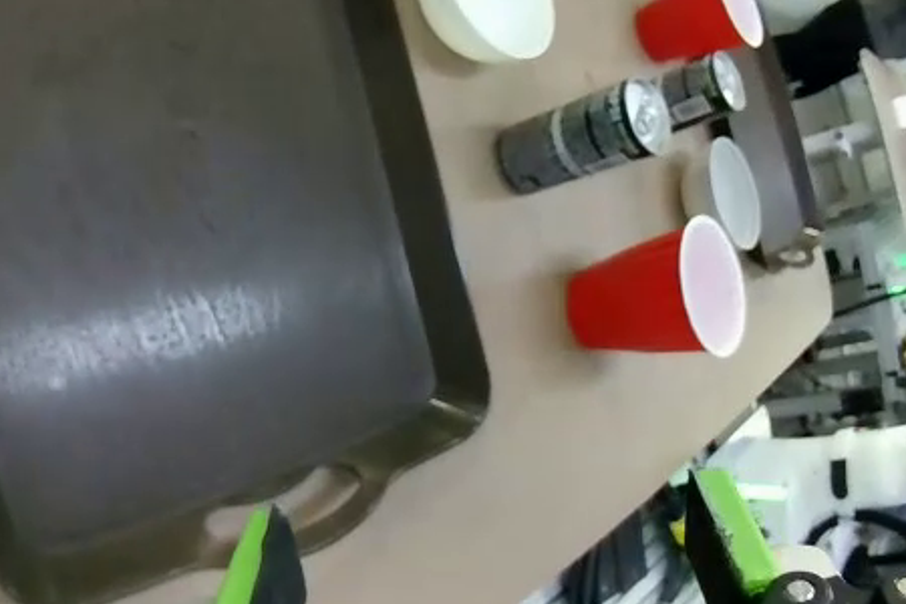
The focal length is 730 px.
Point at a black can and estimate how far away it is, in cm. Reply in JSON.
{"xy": [613, 127], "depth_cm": 42.9}
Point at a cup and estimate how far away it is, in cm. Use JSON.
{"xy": [671, 292], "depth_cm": 45.3}
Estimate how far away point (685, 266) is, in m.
0.456
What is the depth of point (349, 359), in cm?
39.4
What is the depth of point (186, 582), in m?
0.303
